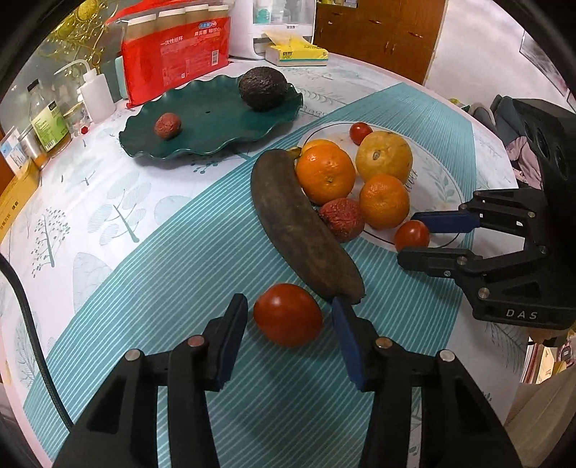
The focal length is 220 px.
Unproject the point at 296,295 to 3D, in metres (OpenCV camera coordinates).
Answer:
(0.005, 0.025, 0.107)

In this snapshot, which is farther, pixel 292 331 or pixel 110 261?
pixel 110 261

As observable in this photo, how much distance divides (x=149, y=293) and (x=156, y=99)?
0.405 metres

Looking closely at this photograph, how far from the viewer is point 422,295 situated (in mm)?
138

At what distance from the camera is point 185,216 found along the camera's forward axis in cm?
16.4

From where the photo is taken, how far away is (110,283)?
13.0 centimetres

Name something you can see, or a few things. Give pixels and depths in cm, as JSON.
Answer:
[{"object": "dark brown banana", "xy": [298, 223], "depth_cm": 12.7}, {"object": "red tomato", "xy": [288, 315], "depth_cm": 10.2}]

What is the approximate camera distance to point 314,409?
0.100 metres

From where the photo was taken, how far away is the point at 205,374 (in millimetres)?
61

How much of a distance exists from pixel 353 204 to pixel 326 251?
0.143 feet

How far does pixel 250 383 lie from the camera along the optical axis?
0.352ft

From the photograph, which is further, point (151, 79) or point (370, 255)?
point (151, 79)

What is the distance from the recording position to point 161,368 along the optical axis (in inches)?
2.48

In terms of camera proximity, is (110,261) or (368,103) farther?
(368,103)

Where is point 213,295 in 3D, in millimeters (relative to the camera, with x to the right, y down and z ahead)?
(-47, 33, 133)

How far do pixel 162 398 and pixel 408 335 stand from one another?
0.164 m

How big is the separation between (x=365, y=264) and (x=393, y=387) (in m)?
0.105

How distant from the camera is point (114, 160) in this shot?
207 millimetres
